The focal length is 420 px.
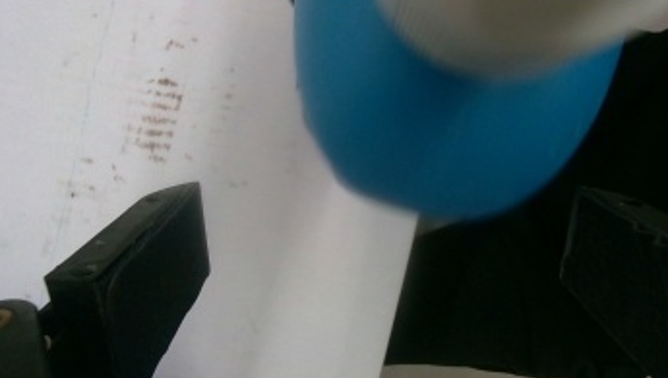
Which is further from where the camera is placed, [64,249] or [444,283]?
[444,283]

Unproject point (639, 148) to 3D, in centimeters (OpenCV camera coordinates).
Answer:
(28.6, -3.8, 38.3)

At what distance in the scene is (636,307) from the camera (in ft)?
0.244

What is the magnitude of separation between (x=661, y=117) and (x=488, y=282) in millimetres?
230

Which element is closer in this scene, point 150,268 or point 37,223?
point 150,268

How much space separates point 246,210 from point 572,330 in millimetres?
356

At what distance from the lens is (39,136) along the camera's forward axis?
361mm

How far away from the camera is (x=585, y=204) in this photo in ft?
0.283

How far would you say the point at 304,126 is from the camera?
0.364 metres

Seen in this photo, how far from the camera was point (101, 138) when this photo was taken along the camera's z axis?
362 millimetres

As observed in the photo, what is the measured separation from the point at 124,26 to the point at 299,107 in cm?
16.7

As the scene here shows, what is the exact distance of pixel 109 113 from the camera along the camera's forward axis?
362 mm

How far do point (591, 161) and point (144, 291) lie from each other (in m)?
0.445

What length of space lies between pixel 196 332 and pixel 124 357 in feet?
1.066

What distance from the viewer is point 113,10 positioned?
36.0 centimetres

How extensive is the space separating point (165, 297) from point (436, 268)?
43.2 centimetres

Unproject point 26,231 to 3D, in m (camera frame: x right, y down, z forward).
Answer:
(-0.263, 0.036, 0.363)

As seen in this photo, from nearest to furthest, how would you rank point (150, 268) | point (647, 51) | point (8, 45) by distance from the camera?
point (150, 268), point (8, 45), point (647, 51)

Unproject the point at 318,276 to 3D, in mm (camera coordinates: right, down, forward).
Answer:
(-13, 75, 368)

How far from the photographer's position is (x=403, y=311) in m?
0.483

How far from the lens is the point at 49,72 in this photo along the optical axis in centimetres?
36.0

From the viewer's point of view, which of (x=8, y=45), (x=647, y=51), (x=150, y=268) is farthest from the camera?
(x=647, y=51)
